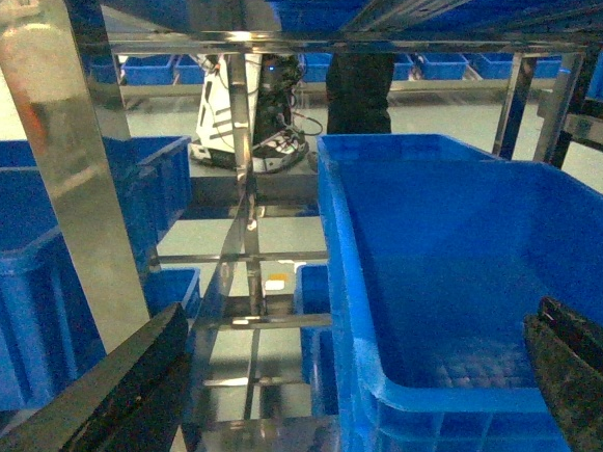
**Please state the horizontal and vertical adjustment that aligns the gripper's axis with the blue box located at [42, 343].**
263 millimeters to the left, then 224 millimeters down

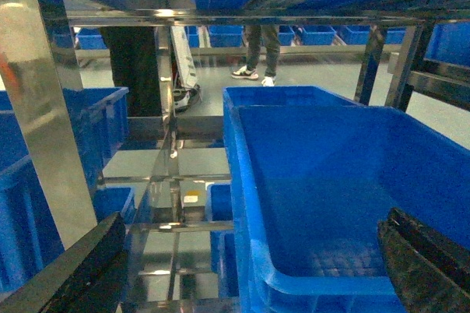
**Please state the horizontal and vertical adjustment that aligns the gripper's axis with the blue box located at [14, 230].**
260 millimeters to the left, then 207 millimeters down

